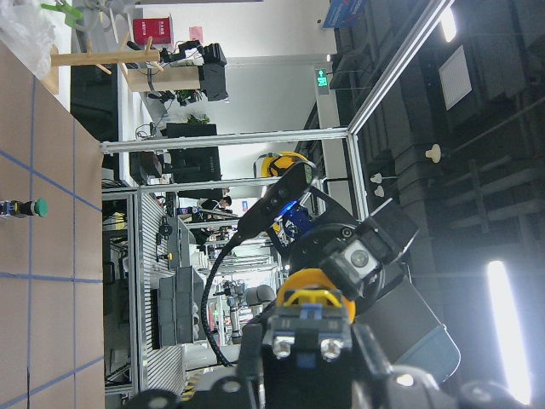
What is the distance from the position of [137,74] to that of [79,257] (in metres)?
1.402

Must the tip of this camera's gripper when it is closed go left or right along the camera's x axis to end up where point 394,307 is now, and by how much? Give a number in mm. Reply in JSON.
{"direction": "right", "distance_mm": 112}

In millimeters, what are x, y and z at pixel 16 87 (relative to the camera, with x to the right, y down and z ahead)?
(-563, -259, 858)

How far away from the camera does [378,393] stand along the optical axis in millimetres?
114

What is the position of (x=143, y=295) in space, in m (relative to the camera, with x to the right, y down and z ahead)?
(-0.618, 0.420, 1.858)

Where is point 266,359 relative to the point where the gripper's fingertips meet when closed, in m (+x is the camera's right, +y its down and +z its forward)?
(-0.015, -0.008, -0.032)

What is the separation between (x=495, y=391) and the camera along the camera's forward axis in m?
0.097

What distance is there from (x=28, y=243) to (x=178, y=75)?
1.623 metres

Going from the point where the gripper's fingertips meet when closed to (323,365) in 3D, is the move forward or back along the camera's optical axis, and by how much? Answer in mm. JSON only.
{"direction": "back", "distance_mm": 37}

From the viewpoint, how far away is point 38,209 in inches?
30.17

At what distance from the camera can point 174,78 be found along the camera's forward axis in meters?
2.253

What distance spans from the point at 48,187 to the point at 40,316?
1.017 feet

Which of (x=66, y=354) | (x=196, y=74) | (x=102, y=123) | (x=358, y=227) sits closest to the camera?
(x=358, y=227)

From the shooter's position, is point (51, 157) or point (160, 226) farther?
point (160, 226)

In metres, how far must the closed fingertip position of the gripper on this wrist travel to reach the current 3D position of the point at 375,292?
0.166

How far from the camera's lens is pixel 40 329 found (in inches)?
34.50

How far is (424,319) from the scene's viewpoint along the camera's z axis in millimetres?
405

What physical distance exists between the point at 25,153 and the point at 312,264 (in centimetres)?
83.2

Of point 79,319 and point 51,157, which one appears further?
point 79,319

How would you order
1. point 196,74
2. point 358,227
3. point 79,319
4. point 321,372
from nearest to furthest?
point 321,372, point 358,227, point 79,319, point 196,74

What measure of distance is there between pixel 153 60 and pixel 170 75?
1.003 m

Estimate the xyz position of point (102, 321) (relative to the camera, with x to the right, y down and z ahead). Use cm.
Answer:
(-55.8, 37.4, 127.8)

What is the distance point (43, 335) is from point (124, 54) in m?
0.832

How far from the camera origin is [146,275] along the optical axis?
76.15 inches

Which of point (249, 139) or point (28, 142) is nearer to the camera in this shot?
point (28, 142)

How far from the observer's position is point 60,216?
40.40 inches

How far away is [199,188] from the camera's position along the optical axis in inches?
80.10
